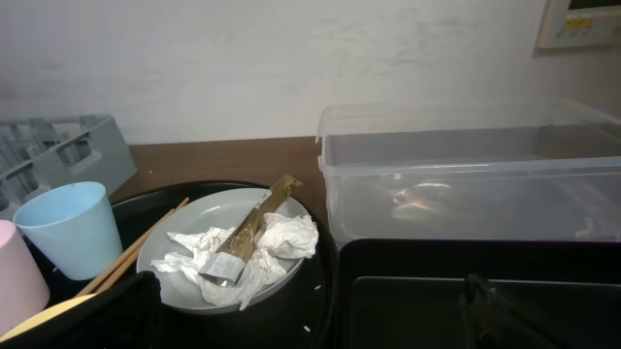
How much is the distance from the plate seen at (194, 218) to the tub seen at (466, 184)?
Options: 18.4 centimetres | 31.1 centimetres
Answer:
31.1 centimetres
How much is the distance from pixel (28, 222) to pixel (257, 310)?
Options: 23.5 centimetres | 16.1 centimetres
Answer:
23.5 centimetres
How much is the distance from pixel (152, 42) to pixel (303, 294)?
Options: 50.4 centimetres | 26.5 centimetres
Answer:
50.4 centimetres
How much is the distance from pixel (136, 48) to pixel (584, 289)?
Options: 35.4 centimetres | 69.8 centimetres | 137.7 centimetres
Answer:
69.8 centimetres
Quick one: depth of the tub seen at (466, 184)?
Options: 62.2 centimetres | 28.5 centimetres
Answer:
28.5 centimetres
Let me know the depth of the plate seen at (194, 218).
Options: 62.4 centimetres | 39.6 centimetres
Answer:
39.6 centimetres
